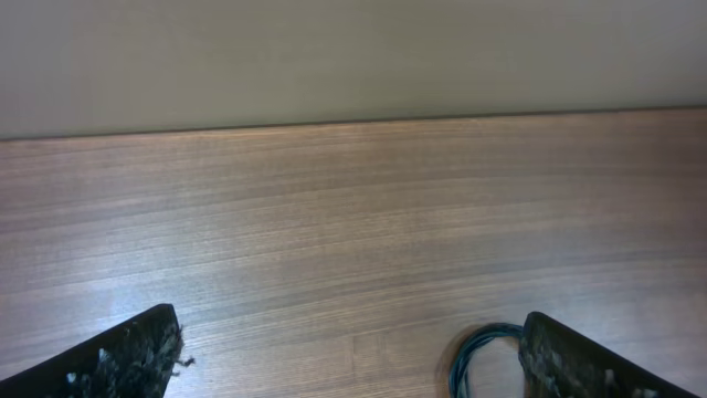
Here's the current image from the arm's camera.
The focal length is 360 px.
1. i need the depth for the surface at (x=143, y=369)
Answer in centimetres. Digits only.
8.1
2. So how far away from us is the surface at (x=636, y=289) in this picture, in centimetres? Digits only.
47.1
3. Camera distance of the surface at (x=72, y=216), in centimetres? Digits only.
42.8
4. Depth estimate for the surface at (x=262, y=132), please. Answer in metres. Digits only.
0.493
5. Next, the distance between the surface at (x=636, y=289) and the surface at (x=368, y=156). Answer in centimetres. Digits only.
39.9
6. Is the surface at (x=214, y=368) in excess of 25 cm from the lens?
Yep
